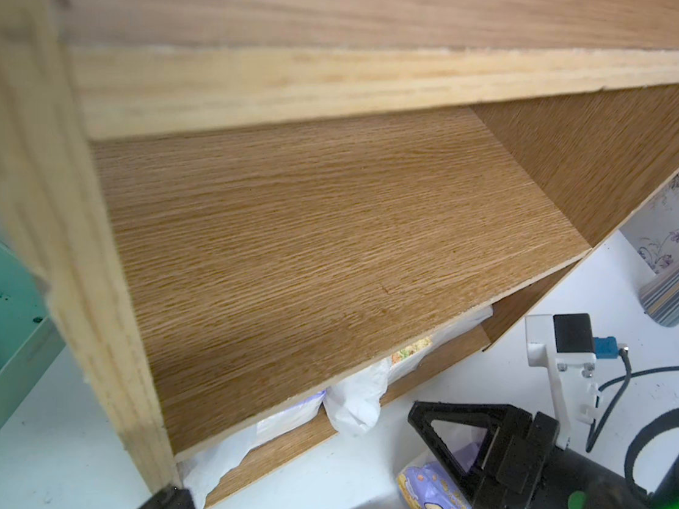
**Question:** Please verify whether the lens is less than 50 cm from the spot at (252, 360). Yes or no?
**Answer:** Yes.

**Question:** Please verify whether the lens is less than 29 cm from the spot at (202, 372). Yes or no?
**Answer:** Yes.

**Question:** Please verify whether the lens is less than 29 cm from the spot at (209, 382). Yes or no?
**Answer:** Yes.

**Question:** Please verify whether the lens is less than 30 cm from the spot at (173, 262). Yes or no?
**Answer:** Yes.

